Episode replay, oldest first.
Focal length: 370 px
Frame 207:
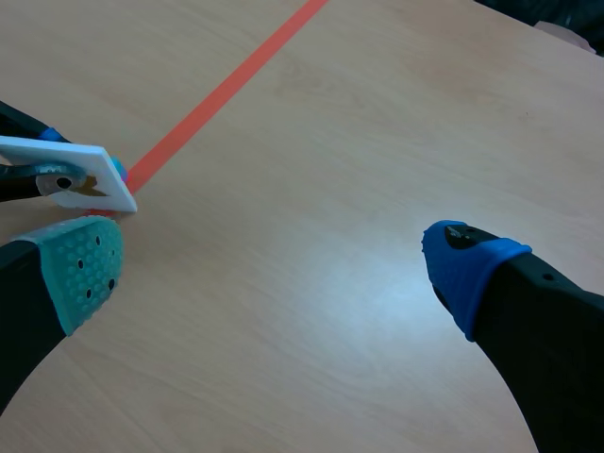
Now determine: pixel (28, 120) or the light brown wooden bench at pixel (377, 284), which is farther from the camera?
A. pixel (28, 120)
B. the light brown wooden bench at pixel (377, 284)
B

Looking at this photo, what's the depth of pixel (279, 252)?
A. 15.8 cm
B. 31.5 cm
B

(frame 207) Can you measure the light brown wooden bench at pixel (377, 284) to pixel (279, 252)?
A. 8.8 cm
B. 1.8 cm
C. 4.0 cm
A

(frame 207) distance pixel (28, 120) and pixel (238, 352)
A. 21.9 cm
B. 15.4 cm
A

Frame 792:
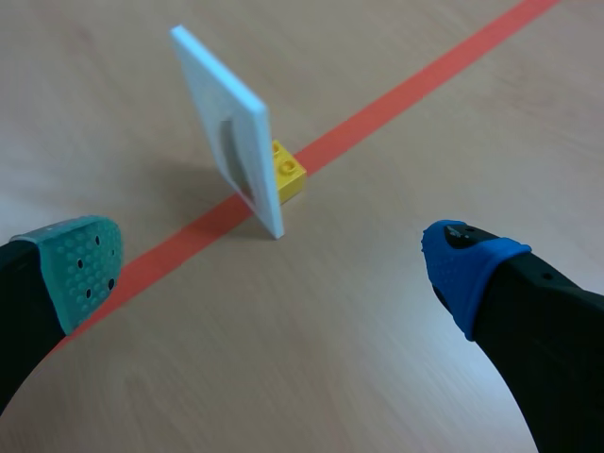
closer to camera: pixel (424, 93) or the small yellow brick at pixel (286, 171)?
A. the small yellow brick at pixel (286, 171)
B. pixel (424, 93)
A

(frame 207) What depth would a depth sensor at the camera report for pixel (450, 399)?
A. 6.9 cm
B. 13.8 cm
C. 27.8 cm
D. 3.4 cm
C

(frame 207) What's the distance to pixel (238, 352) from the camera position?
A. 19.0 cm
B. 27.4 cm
B

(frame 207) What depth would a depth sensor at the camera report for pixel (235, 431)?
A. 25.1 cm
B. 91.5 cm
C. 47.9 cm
A

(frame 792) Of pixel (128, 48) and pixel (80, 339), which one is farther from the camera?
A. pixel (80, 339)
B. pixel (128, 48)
B

